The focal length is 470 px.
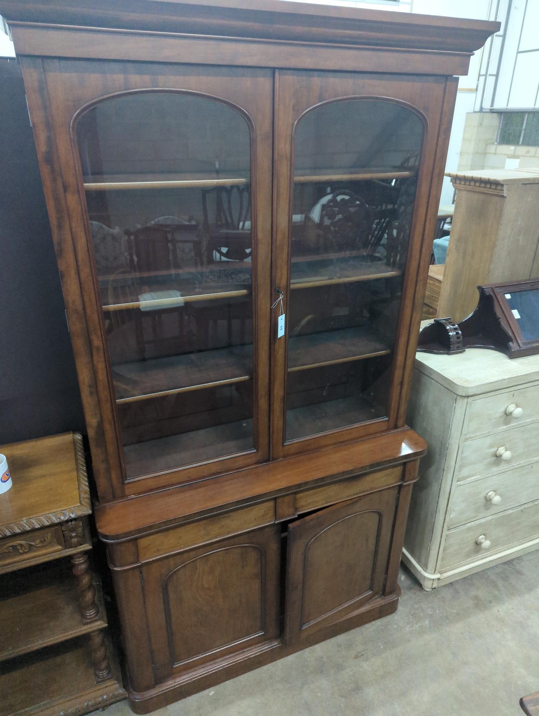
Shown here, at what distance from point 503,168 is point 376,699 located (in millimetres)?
5196

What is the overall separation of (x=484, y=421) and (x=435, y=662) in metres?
0.83

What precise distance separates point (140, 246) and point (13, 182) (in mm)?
396

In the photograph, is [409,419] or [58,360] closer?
[58,360]

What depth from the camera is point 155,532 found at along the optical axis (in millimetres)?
1196

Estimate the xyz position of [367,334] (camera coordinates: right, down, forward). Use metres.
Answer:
(0.30, -0.07, 1.46)

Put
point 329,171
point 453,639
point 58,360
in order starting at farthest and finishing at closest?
1. point 453,639
2. point 58,360
3. point 329,171

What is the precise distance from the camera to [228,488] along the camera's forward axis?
128 centimetres

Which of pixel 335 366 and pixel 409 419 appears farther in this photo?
pixel 409 419

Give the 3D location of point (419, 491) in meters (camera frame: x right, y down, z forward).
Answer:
(0.56, 0.50, 1.76)

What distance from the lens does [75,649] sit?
4.93 ft

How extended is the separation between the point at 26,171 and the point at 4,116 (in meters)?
0.13

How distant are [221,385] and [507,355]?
1.02 m

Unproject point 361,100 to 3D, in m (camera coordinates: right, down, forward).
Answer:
(0.21, -0.60, 1.10)

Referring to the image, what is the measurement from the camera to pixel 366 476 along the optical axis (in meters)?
1.44

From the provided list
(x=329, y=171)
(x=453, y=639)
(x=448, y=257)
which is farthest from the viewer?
(x=448, y=257)

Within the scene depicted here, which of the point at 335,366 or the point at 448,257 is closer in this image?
the point at 335,366

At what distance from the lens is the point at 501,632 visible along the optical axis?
1688 mm

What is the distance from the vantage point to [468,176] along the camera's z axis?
1819 mm

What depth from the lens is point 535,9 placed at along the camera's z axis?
13.3ft

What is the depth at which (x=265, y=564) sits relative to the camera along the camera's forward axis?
142 cm

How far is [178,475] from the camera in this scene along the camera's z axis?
1.26m

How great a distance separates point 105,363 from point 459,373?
1099mm
